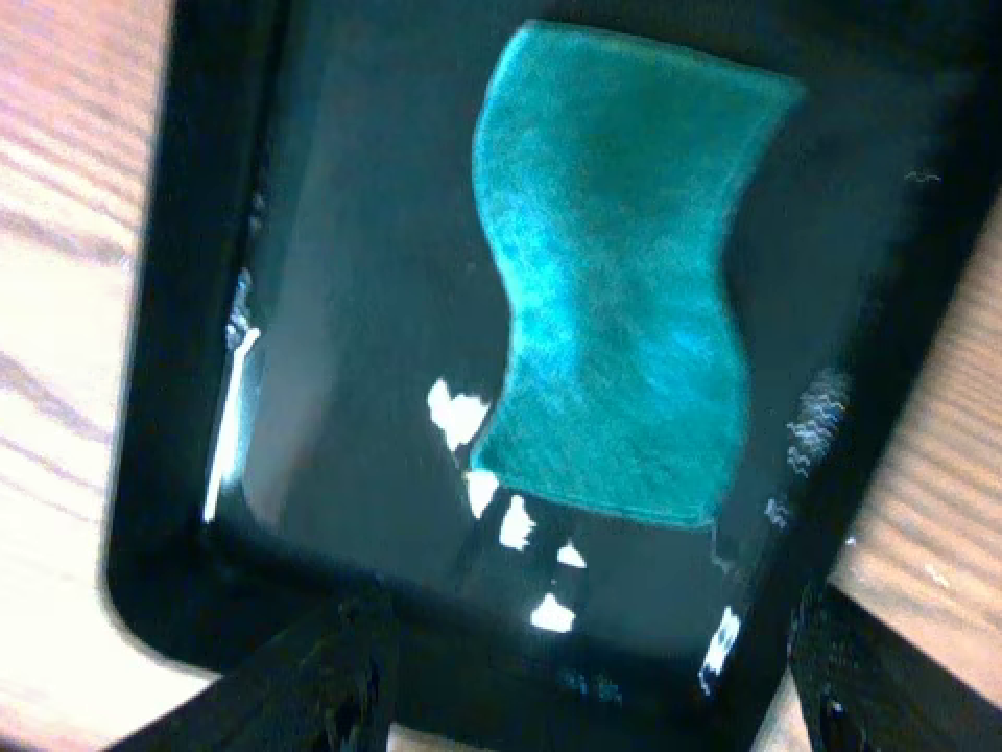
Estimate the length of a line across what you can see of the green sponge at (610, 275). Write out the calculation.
Actual size ≈ 13.4 cm
Edge pixels: (573, 506), (649, 43)
Apparent size = √((649 - 573)² + (506 - 43)²) = 469 px
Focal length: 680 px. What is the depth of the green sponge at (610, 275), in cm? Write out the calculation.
Distance = focal length · actual size / apparent size = 680 · 13.4 / 469 = 19.4 cm
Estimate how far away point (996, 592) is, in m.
0.22
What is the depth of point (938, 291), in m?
0.16
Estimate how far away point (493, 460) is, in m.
0.21
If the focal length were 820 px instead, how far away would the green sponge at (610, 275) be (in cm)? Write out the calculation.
Distance = focal length · actual size / apparent size = 820 · 13.4 / 469 = 23.4 cm
